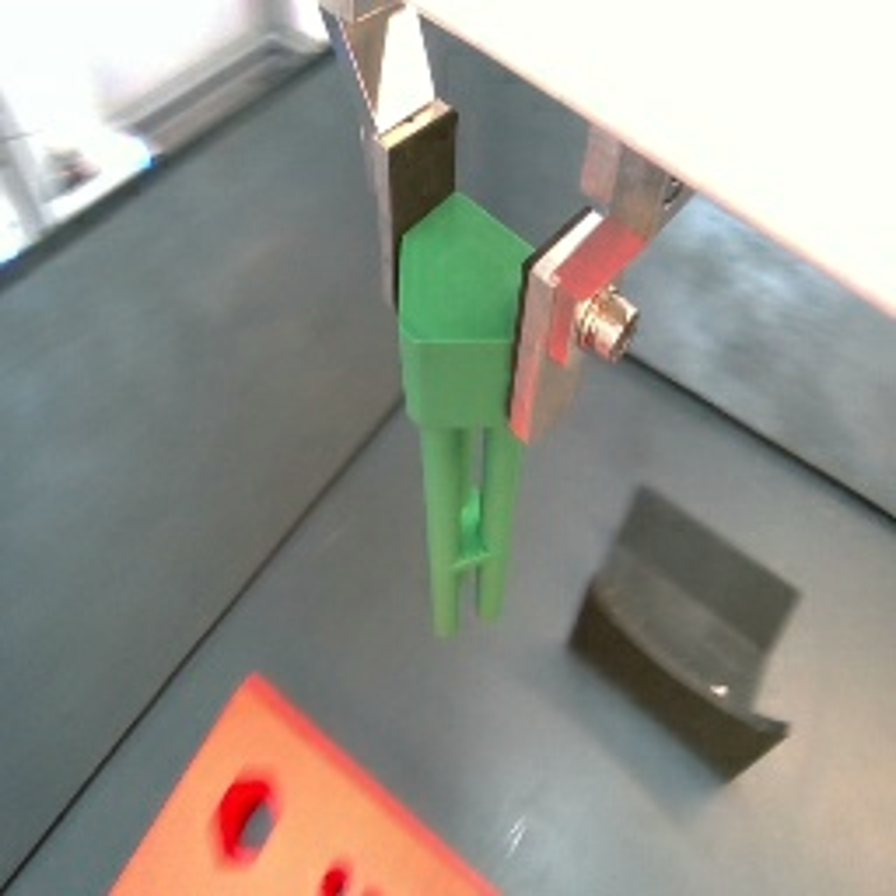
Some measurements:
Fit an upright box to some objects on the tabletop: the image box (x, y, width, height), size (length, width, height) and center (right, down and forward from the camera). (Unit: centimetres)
1. black plastic bracket: [570, 486, 228, 291], [11.7, 11.0, 6.6], [16.3, 8.4, 37.2] cm

